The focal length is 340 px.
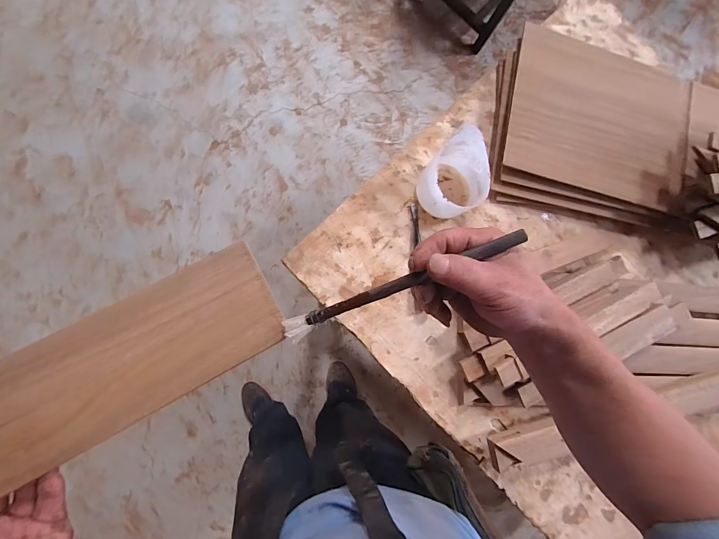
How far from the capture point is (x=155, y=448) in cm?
110.6

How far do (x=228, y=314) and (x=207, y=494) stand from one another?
45.43 inches

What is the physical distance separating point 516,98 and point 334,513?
0.66 metres

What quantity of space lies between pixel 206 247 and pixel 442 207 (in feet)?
3.13

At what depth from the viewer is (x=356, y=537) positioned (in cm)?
34.9

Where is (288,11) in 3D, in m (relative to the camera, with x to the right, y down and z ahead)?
(-0.282, -1.027, 1.334)

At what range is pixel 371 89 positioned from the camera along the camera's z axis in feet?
4.40

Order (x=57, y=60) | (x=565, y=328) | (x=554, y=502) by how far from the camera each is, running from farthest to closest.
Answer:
(x=57, y=60), (x=554, y=502), (x=565, y=328)

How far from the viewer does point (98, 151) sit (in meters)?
1.18

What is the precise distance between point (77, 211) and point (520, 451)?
4.766 ft

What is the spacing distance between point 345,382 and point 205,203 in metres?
0.82

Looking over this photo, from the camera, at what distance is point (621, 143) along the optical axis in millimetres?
575

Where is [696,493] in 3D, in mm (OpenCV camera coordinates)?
(257, 171, 255)

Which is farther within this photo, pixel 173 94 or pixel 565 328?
pixel 173 94

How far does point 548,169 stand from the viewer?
0.56 meters

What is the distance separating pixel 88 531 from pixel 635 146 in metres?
1.73

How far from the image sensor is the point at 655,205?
57.5cm

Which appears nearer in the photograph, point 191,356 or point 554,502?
point 191,356

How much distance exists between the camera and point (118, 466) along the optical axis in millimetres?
1072

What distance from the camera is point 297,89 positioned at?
1.31 m

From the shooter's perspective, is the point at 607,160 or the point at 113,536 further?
the point at 113,536

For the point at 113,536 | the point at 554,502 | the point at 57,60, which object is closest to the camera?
the point at 554,502

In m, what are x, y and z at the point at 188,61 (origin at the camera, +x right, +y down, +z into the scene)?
(-0.639, -0.777, 1.252)
